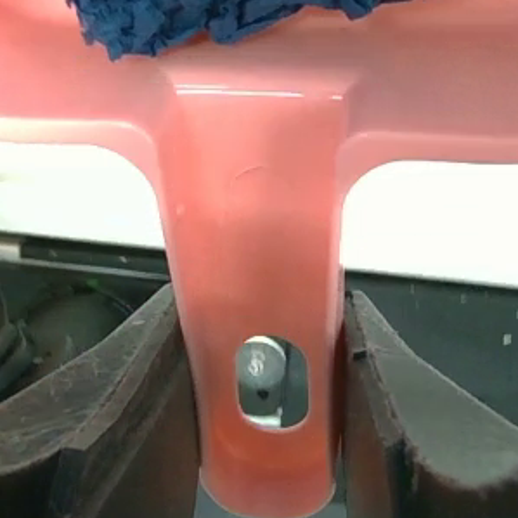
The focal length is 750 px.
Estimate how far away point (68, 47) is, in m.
0.106
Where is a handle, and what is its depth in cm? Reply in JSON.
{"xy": [250, 191], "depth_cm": 9.9}
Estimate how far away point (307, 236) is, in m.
0.101
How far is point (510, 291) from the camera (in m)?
0.368
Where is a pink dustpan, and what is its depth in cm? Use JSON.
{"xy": [505, 70], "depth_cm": 10.1}
